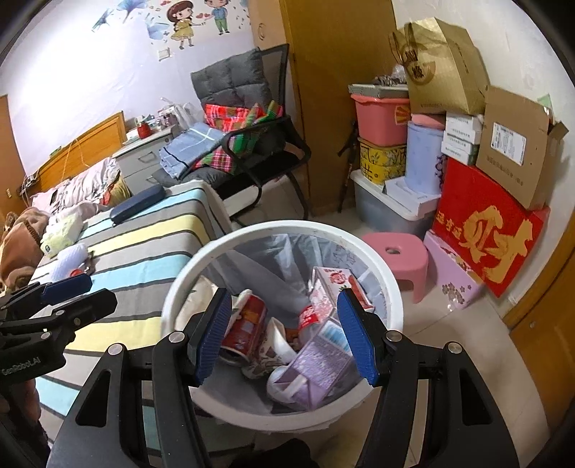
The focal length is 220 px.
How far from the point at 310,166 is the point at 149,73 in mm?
1356

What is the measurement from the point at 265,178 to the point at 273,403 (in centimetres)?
66.7

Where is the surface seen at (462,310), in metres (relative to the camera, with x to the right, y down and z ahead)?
(0.681, 0.273, 0.592)

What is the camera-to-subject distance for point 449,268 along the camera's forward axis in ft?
2.02

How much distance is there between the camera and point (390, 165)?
0.79 meters

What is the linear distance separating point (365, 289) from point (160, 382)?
22.7 centimetres

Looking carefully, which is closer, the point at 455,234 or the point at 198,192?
the point at 198,192

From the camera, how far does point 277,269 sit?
0.32 metres

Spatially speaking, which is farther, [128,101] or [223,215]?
[128,101]

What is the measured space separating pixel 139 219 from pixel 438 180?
90.5cm

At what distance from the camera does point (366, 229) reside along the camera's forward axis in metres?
1.01

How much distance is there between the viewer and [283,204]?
4.170 feet

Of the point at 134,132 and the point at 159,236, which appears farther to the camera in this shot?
the point at 134,132

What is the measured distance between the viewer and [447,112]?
44.5 centimetres

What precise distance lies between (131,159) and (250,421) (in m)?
1.33

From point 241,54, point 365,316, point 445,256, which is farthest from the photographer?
point 445,256

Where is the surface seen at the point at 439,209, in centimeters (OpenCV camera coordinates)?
(56.5, -10.3, 63.9)

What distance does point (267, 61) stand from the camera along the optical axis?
0.58 meters

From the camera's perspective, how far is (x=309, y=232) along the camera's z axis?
0.913ft

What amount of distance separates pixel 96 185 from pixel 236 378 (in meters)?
1.35

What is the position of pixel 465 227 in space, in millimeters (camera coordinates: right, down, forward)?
(600, -36, 534)

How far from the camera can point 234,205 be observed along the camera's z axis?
50.28 inches

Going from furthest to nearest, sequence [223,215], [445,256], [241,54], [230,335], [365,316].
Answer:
[445,256] → [241,54] → [223,215] → [230,335] → [365,316]
